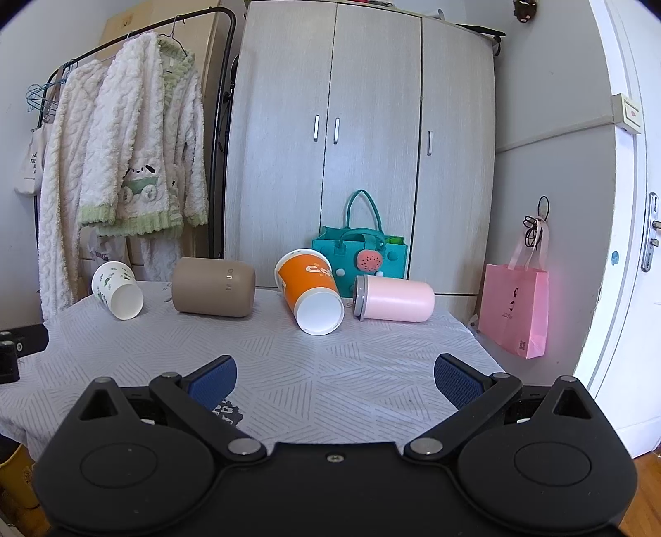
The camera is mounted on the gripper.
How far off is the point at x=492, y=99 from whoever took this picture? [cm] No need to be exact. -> 101
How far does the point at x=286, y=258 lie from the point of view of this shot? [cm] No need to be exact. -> 46
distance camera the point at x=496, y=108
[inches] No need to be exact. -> 41
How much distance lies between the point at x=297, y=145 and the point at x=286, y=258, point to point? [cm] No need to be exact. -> 73
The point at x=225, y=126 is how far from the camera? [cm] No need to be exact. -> 121
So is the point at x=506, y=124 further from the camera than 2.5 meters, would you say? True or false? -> False
